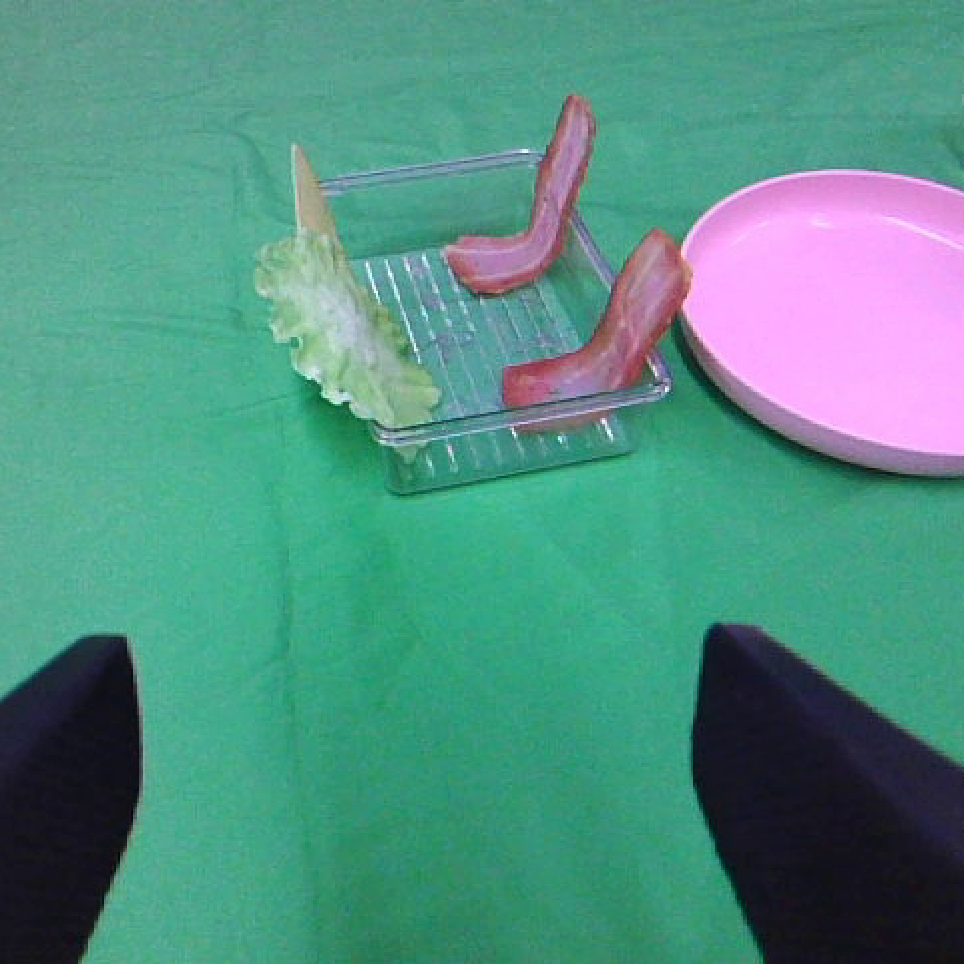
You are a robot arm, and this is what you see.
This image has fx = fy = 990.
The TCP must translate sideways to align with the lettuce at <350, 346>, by 1 in left.
